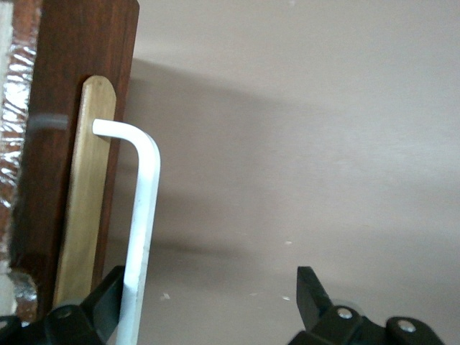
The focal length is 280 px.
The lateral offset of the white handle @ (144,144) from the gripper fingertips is 0.031 m to the left.
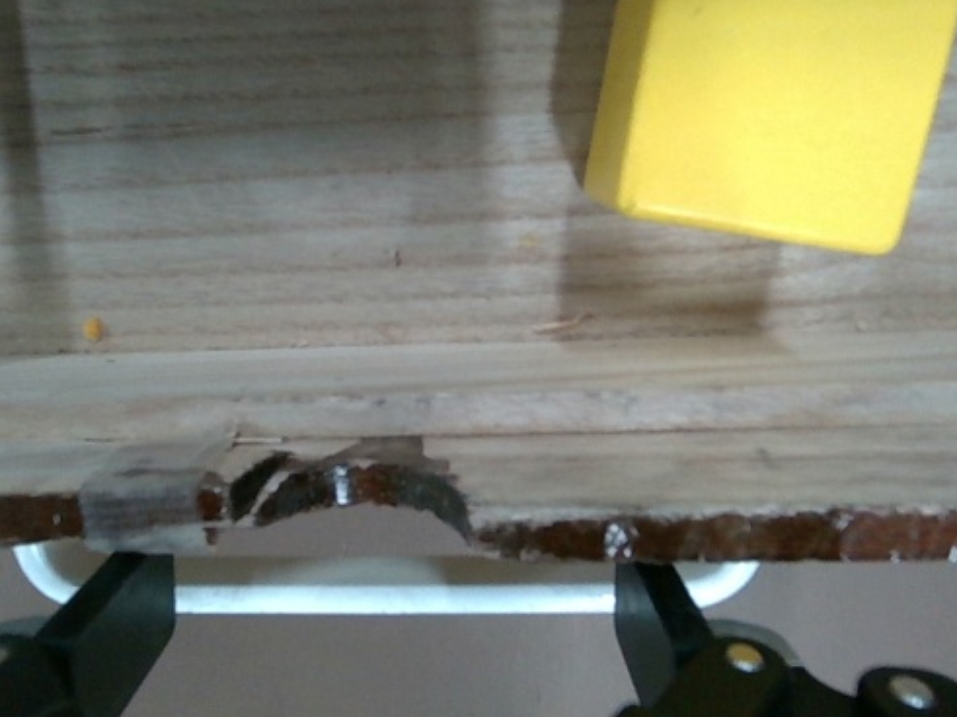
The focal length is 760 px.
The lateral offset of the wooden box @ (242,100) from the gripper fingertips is 0.038 m to the left.
